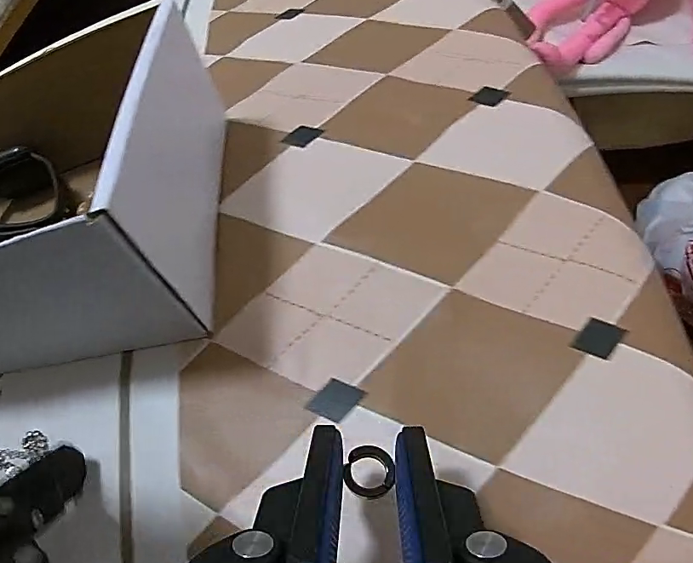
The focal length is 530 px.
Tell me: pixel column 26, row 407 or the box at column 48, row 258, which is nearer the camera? box at column 48, row 258
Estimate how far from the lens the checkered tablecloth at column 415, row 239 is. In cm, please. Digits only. 18.1
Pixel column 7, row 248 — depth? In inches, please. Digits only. 4.8
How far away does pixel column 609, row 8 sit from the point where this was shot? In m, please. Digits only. 0.609
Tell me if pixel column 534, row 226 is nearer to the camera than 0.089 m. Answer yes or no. No.
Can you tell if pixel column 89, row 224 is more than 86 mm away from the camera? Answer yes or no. Yes.
